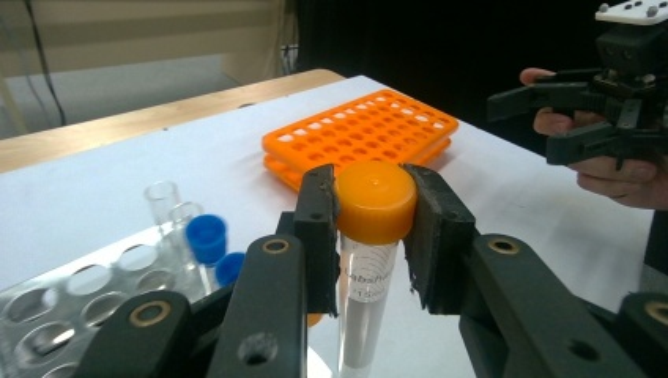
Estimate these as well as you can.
I'd like the distance from the camera to the spot at [389, 233]. I need it in cm. Return JSON.
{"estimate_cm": 9.1}
Tell me the distance from the viewpoint to the spot at [320, 211]. I need it in cm. Return JSON.
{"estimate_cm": 8.1}
Straight-line distance, the spot at [621, 243] to the orange-capped tube at [372, 237], in cm? Return JSON.
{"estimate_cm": 41.0}
Is the spot at [498, 266] less than 3 centimeters from the camera? Return JSON.
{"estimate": false}
I'd like the distance from the camera to the spot at [256, 55]. I need it in cm. Return JSON.
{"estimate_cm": 188.3}
Is the orange-capped tube at [372, 237] located more distant from the camera compared to the spot at [60, 232]? Return JSON.
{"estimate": false}
If I drew a straight line from the spot at [278, 133] to the spot at [320, 211], how long would it be, in cm? Return JSON.
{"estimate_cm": 28.9}
